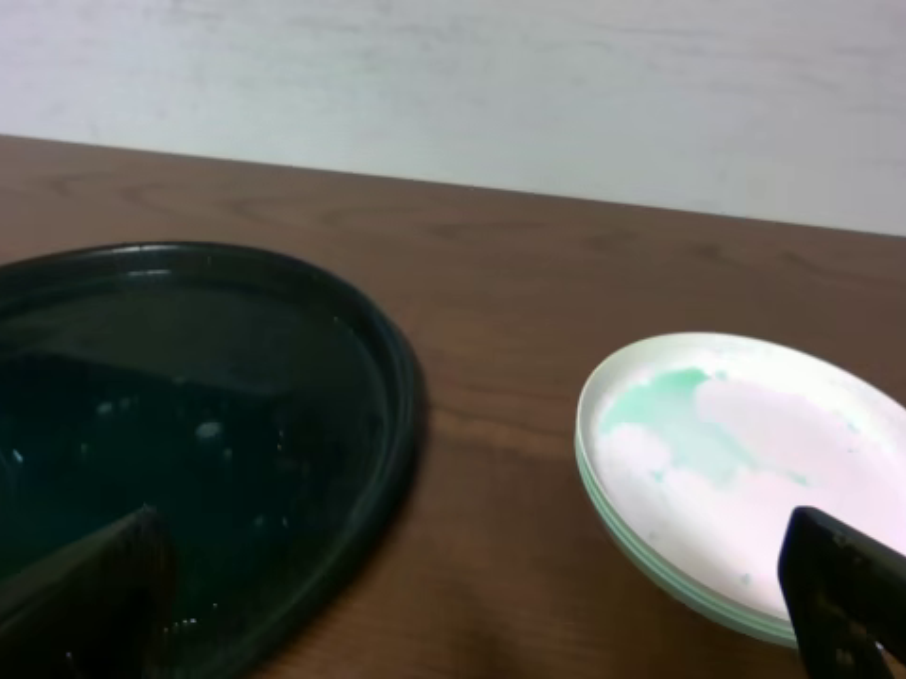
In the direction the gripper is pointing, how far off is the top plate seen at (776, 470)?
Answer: approx. 18.7 centimeters
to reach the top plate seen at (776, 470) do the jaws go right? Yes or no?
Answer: yes
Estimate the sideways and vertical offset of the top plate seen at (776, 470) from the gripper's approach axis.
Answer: right: 15.8 centimeters, down: 12.2 centimeters
